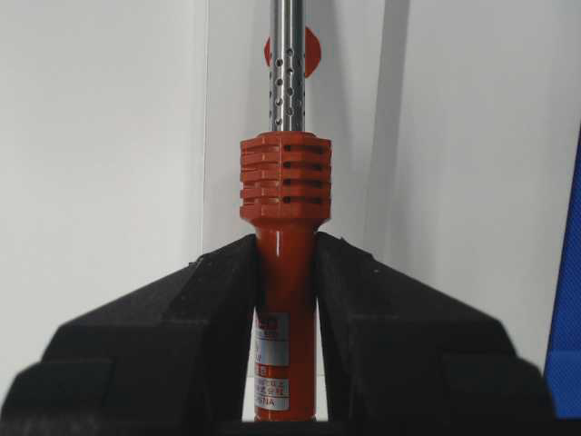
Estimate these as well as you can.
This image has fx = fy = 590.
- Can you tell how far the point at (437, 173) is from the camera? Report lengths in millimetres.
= 224
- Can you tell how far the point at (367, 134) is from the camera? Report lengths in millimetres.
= 210
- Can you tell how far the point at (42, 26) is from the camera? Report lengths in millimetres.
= 206
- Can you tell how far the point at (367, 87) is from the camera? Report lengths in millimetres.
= 207
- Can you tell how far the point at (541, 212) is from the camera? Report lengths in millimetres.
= 230
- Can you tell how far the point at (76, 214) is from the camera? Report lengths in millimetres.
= 220
